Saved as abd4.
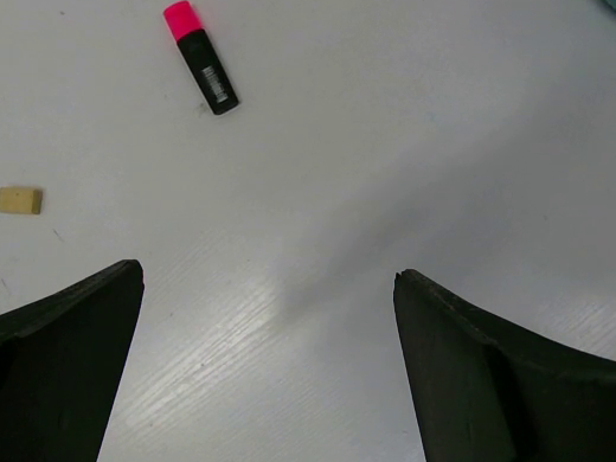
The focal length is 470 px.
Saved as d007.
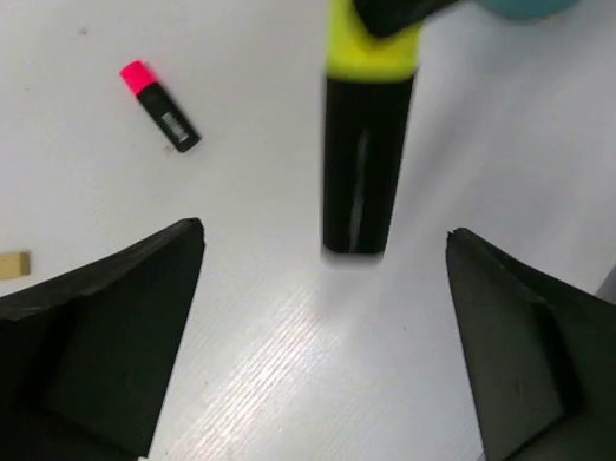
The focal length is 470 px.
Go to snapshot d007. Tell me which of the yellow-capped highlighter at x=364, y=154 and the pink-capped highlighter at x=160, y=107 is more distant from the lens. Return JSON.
{"result": "pink-capped highlighter"}
